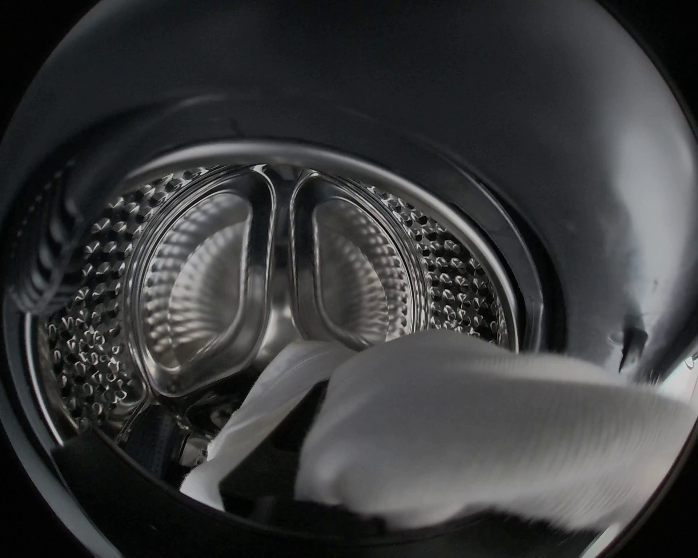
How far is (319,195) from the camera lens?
8.95 inches

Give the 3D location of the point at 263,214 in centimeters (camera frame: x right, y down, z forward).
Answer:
(-10.3, -7.8, 21.0)

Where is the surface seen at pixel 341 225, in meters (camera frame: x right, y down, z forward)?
(-0.009, -0.073, 0.251)

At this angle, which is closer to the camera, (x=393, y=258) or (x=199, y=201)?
(x=199, y=201)

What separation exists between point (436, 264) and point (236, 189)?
26.9 cm

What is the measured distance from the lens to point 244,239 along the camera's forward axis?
0.22 metres

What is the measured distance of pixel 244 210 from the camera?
0.20 metres

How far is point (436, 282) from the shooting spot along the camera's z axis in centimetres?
25.4

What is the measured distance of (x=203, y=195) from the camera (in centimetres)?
17.3

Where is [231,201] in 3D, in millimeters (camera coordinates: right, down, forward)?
(-138, -92, 192)

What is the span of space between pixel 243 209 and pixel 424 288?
0.892 feet

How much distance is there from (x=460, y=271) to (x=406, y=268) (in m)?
0.08

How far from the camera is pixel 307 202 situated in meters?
0.23

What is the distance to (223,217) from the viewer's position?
0.19 meters

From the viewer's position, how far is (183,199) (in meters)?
0.16

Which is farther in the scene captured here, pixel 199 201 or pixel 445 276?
pixel 445 276

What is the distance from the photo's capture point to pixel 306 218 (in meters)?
0.23

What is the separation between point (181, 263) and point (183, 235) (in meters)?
0.04

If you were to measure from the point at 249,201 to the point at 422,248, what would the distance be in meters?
0.23

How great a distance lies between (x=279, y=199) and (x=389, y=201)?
0.443 feet
